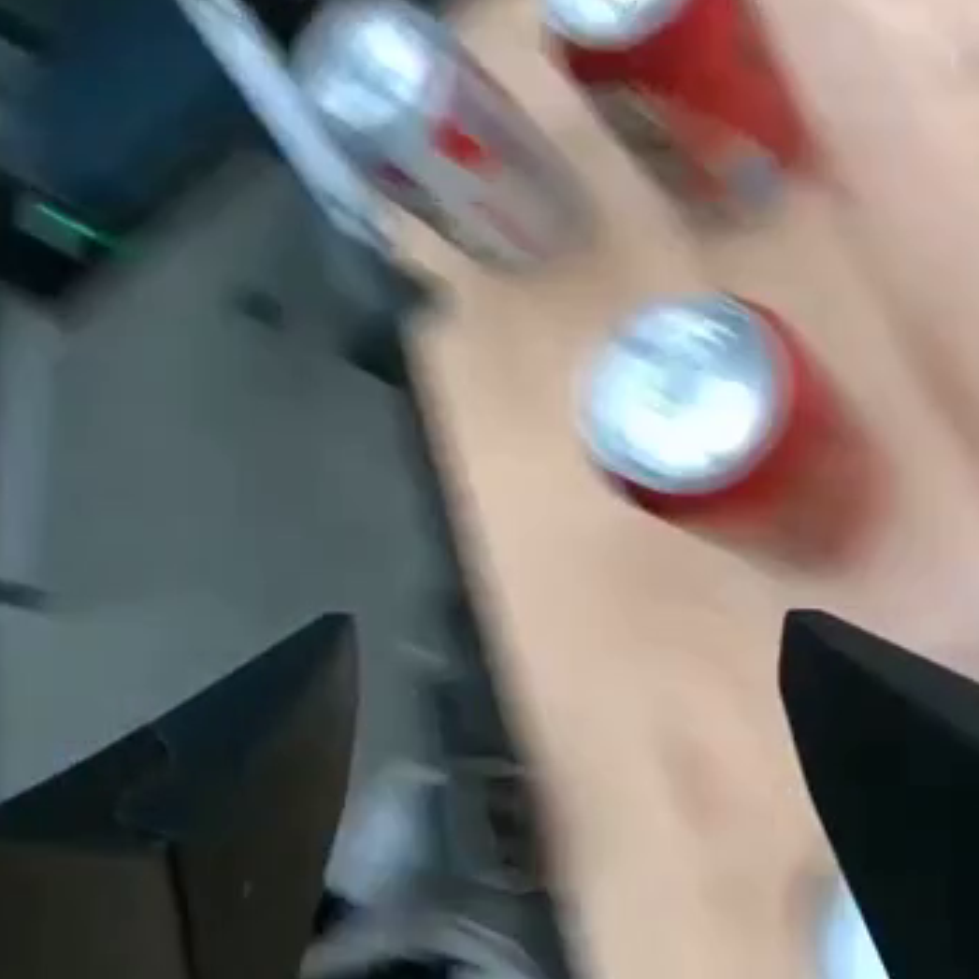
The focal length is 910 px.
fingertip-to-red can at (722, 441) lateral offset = 47 mm to the right
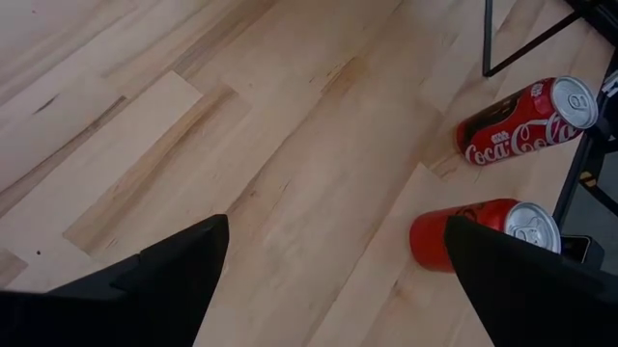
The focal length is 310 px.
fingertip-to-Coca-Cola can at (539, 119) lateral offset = 203 mm to the right
